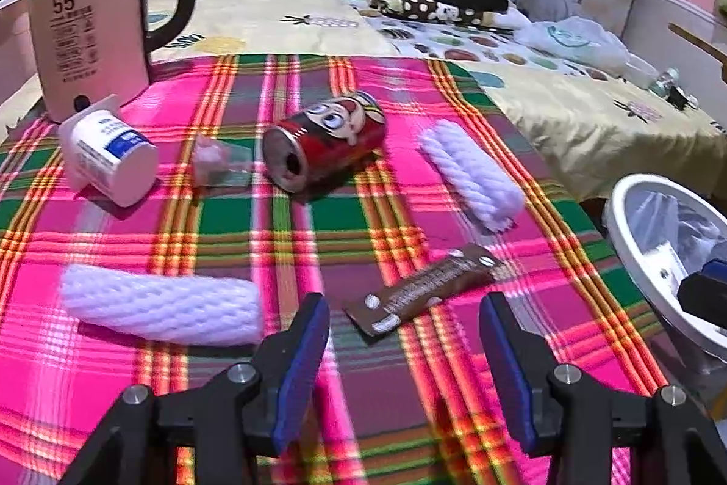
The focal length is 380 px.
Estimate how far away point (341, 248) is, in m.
0.224
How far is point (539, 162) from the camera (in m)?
0.347
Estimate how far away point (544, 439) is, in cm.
6.1
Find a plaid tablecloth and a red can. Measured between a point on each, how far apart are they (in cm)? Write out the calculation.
Plaid tablecloth: pixel (238, 223), depth ≈ 22.2 cm
Red can: pixel (323, 148), depth ≈ 23.4 cm
Difference in the image plane ≈ 7.2 cm
Depth difference = 23.4 - 22.2 = 1.2 cm
Straight-line distance = √(difference in the image plane² + depth difference²) = √(7.2² + 1.2²) = 7.3 cm
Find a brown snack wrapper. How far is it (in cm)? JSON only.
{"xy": [427, 290], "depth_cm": 20.1}
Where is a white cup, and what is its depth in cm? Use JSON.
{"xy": [110, 159], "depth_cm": 18.1}
